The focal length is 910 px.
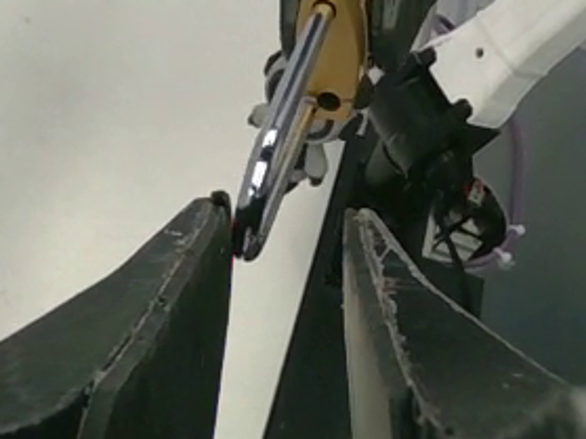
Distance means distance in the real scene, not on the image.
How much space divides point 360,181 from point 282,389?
18.2cm

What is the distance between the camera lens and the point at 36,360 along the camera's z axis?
0.086 m

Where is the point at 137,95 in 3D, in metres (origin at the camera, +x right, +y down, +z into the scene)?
(-0.125, -0.101, 0.734)

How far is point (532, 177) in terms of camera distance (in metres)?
0.810

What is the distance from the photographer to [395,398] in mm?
74

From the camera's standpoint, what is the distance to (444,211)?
71.7 centimetres

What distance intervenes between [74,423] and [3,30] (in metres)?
0.717

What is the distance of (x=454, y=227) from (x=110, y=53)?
0.315m

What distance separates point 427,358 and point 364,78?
11.2cm

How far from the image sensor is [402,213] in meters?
0.710

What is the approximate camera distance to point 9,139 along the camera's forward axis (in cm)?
68.2

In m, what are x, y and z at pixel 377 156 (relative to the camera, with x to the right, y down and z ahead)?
(0.066, -0.050, 0.703)

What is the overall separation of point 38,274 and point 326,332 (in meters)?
0.208

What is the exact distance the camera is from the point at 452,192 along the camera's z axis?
70.4 cm

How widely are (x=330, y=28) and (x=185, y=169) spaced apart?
0.548 meters

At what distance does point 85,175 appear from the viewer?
2.249ft

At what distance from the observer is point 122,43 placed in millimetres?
755

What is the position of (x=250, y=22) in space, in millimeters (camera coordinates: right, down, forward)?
(-37, -178, 805)
